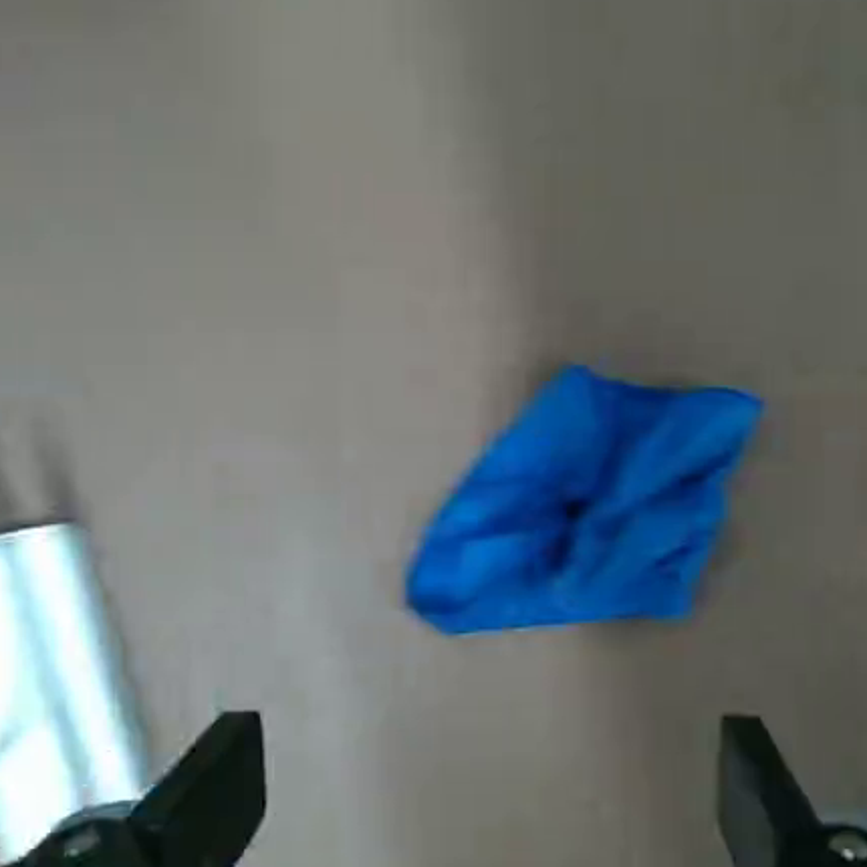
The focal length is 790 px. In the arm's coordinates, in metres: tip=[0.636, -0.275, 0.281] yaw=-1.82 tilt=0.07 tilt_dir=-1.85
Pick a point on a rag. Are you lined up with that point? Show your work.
Rag: pixel (585, 503)
Spot straight below the gripper: (496, 499)
Offset right in the image ≈ 0.050 m
Offset up in the image ≈ -0.003 m
Image right, in the arm's axes = (cos(yaw), sin(yaw)) = (cos(-1.82), sin(-1.82)) = (-0.247, -0.969)
Image up, in the arm's axes = (-sin(yaw), cos(yaw)) = (0.969, -0.247)
Move = offset right × image right + offset up × image up = 0.050 × (-0.247, -0.969) + (-0.003) × (0.969, -0.247) = (-0.015, -0.048) m
Goal = tip + move = (0.636, -0.275) + (-0.015, -0.048) = (0.621, -0.323) m
Length of the move = √((-0.015)² + (-0.048)²) = 0.050 m
Lined up (within 0.02 m)? 0.050 ≥ 0.02, so no
